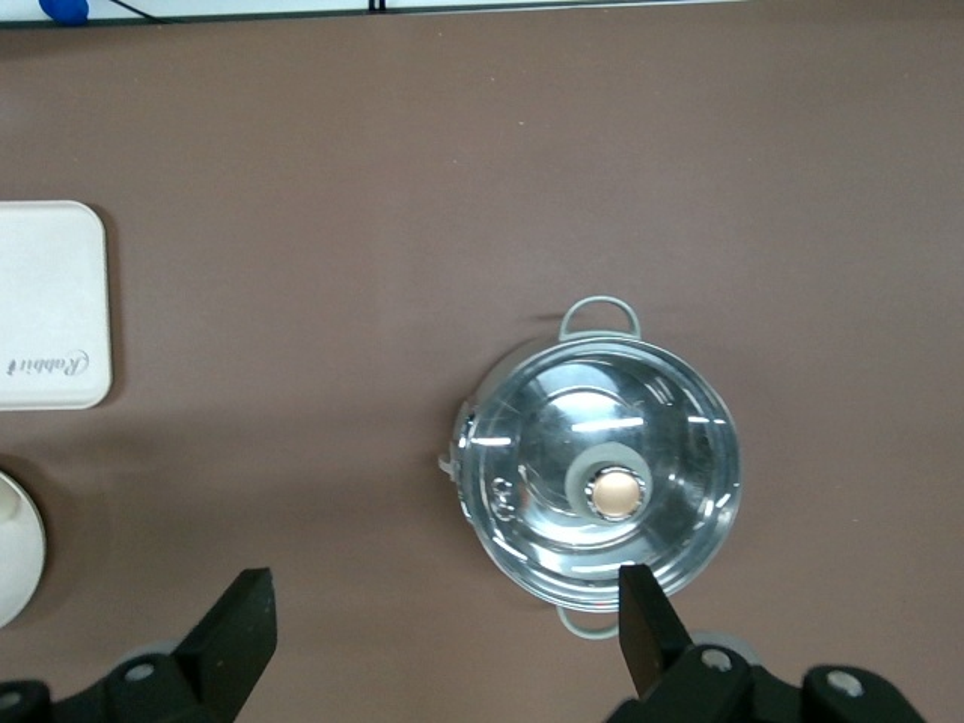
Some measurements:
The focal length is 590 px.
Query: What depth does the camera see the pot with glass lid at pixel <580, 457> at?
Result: About 0.481 m
